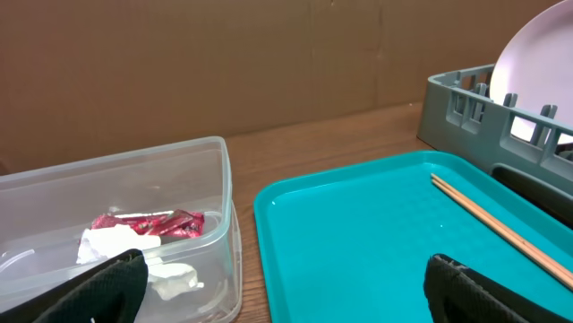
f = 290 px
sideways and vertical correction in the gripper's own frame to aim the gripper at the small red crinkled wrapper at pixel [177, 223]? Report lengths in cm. left: 12.4 centimeters, down: 13.5 centimeters
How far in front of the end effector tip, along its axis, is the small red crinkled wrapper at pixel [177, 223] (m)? 0.194 meters
